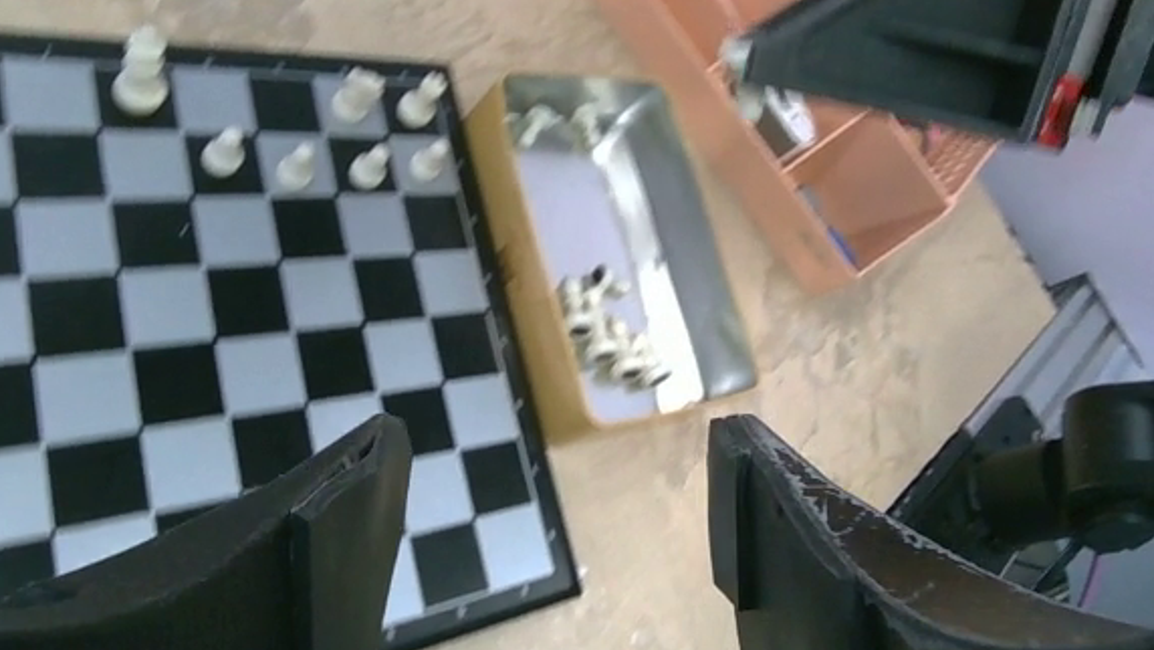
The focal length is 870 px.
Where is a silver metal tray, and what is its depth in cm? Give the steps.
Location: (610, 190)
Edge pixels: (574, 78), (678, 409)
Span in pixels = √((678 - 574)² + (409 - 78)²) = 347 px
True span ≈ 19.4 cm
Depth = focal length · true span / span in pixels = 870 · 19.4 / 347 = 48.6 cm
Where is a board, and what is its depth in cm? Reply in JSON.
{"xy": [75, 330], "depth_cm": 32.7}
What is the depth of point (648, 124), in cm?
51.9
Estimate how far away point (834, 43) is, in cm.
24.5
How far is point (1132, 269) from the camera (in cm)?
75.3
